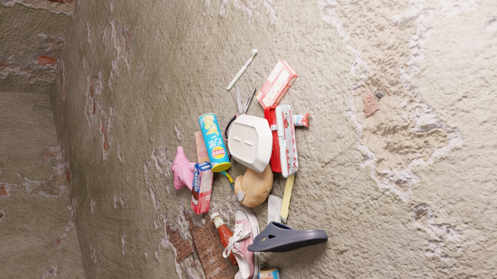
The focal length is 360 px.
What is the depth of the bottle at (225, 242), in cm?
126.6
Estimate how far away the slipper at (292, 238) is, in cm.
103.3
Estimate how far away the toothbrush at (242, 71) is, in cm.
121.6
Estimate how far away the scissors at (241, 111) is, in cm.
120.8
